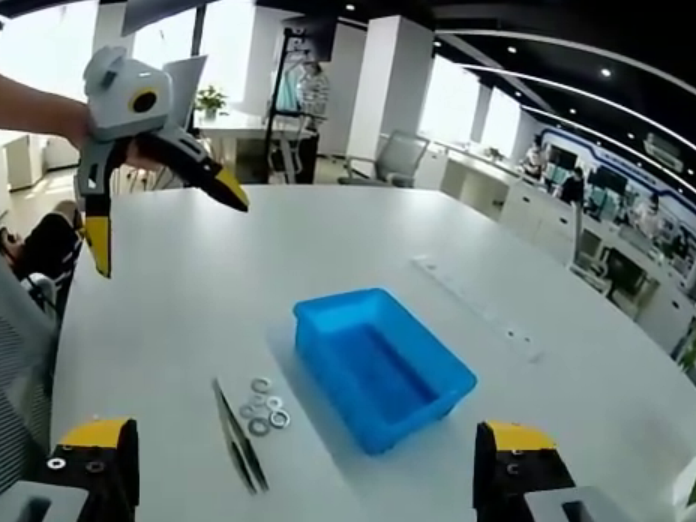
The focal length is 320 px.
When pixel (209, 254) and pixel (95, 335) are compared by distance to the camera, the closer is pixel (95, 335).
From pixel (305, 482) to pixel (303, 402) it is eight centimetres.
As far as I can tell, pixel (149, 414) is twenty-one centimetres from the camera.
Checking pixel (303, 402) against pixel (380, 168), the farther from the camera turns out to be pixel (380, 168).
Looking through the camera, pixel (305, 482) is about twenty centimetres away.
The distance between the lens and pixel (254, 177) is two hundred eighty-one centimetres.
